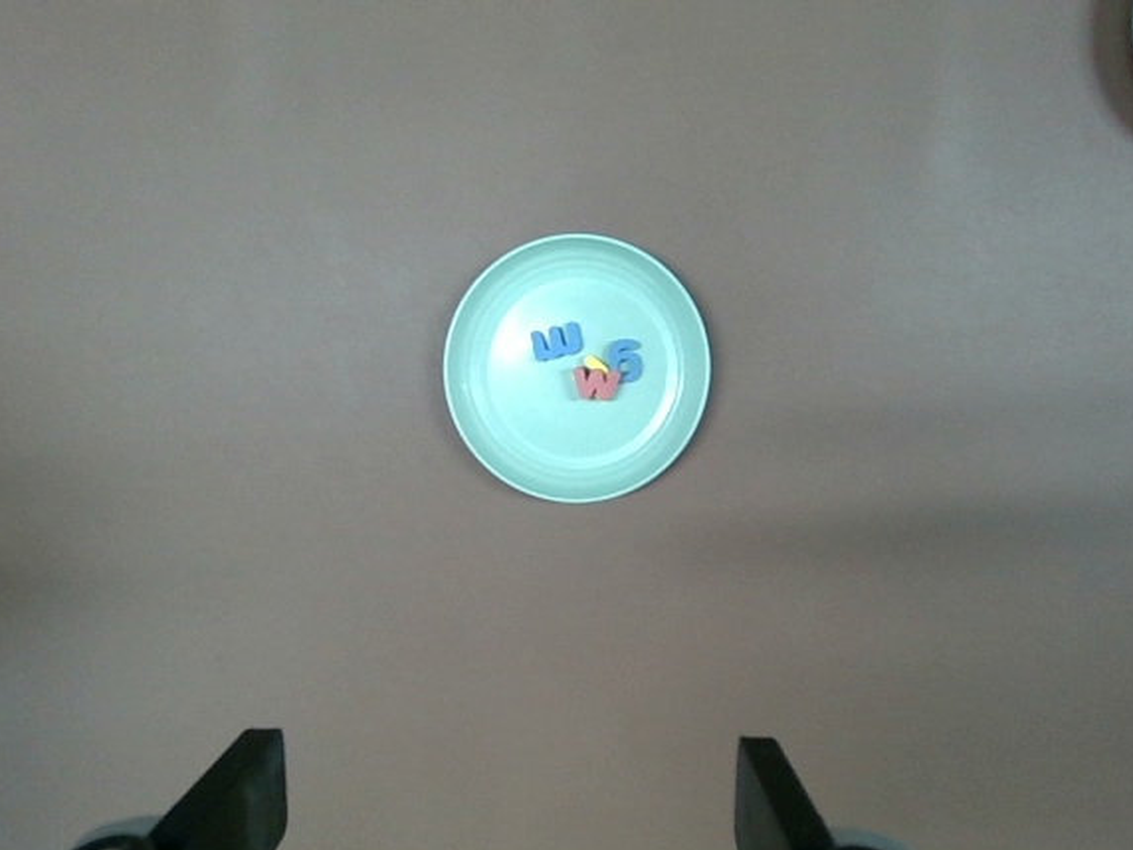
1. How much is the width of the green plate at 579,341 in inches?
The real width of the green plate at 579,341 is roughly 7.9 inches.
2. The green plate at 579,341 is how far from the camera in inches?
From where the picture was taken, the green plate at 579,341 is about 23.2 inches away.
